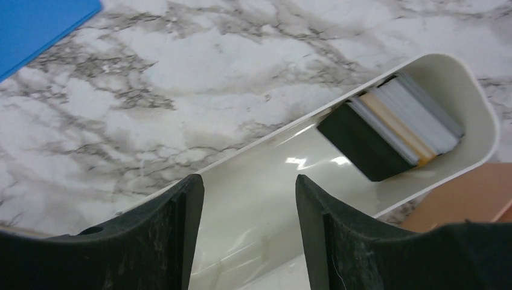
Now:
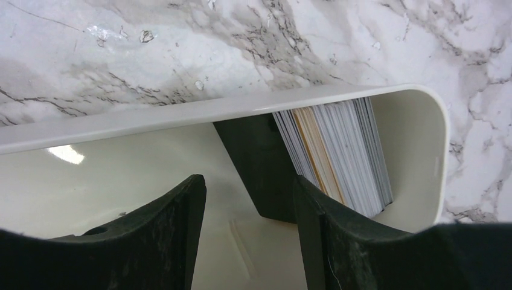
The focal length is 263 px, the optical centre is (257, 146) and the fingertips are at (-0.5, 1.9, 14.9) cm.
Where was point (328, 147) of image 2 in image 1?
[392, 111]
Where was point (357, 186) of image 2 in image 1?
[428, 130]
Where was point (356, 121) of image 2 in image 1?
[404, 89]
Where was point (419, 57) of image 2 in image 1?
[445, 34]
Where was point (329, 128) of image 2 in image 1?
[387, 99]
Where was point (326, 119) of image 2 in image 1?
[383, 95]
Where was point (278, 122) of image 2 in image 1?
[354, 107]
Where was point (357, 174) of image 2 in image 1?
[423, 123]
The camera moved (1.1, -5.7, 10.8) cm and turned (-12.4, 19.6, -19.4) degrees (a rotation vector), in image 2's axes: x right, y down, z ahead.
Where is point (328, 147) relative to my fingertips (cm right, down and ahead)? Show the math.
Match in image 1: (392, 111)
Lens distortion: small
With the camera's turn undone = (392, 111) rotated by (12.4, -19.6, 19.4) degrees = (308, 88)
Shift in y = 88 − 147 = -59 px
Pixels from centre = 88 − 146 = -58 px
Depth = (focal length × move down − pixels from centre × move ahead) ÷ shift = (263 × (-5.7) − (-58) × 10.8) ÷ (-59) = (-1499.1 − (-626.4)) ÷ (-59) = -872.7 ÷ (-59) = 14.8 cm
Right of the camera = (x − centre x) × depth ÷ focal length = (328 − 257) × 14.8 ÷ 263 = 4.0 cm
Down from the camera = (y − centre y) × depth ÷ focal length = (147 − 146) × 14.8 ÷ 263 = 0.1 cm
Offset = (right, down, depth) − fingertips = (4.0, 0.1, 14.8) − (-0.5, 1.9, 14.9) = (4.5, -1.8, -0.1) cm
Between the fingers? maybe
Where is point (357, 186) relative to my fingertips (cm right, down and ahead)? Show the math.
Match in image 1: (428, 130)
Lens distortion: small
With the camera's turn undone = (428, 130) rotated by (12.4, -19.6, 19.4) degrees = (328, 116)
Shift in y = 116 − 186 = -70 px
Pixels from centre = 116 − 146 = -30 px
Depth = (focal length × move down − pixels from centre × move ahead) ÷ shift = (263 × (-5.7) − (-30) × 10.8) ÷ (-70) = (-1499.1 − (-324)) ÷ (-70) = -1175.1 ÷ (-70) = 16.8 cm
Right of the camera = (x − centre x) × depth ÷ focal length = (357 − 257) × 16.8 ÷ 263 = 6.4 cm
Down from the camera = (y − centre y) × depth ÷ focal length = (186 − 146) × 16.8 ÷ 263 = 2.6 cm
Offset = (right, down, depth) − fingertips = (6.4, 2.6, 16.8) − (-0.5, 1.9, 14.9) = (6.9, 0.7, 1.9) cm
Between the fingers? no
